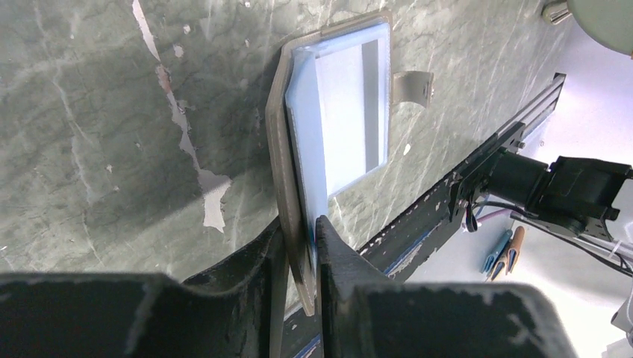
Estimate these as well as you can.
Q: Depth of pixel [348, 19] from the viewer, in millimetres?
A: I'd estimate 176mm.
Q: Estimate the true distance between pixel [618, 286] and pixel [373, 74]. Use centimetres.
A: Just about 103.8cm.
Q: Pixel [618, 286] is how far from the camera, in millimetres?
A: Roughly 826mm.
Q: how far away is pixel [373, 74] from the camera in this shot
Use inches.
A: Somewhere near 7.5in.
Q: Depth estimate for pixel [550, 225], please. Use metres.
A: Roughly 0.381m.
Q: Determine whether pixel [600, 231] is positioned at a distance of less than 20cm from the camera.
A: Nope.
